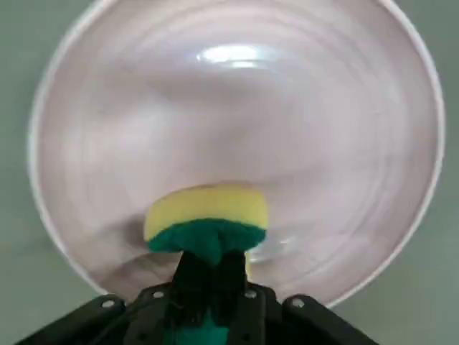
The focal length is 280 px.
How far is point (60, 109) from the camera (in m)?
0.124
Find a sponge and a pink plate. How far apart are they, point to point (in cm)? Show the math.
Sponge: at (206, 219), depth ≈ 14.7 cm
Pink plate: at (236, 122), depth ≈ 14.5 cm
Difference in the image plane ≈ 5.3 cm
Depth difference = 14.7 − 14.5 = 0.2 cm
Straight-line distance = √(difference in the image plane² + depth difference²) = √(5.3² + 0.2²) = 5.3 cm
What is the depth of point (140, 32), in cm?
12.0
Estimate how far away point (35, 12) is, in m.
0.120
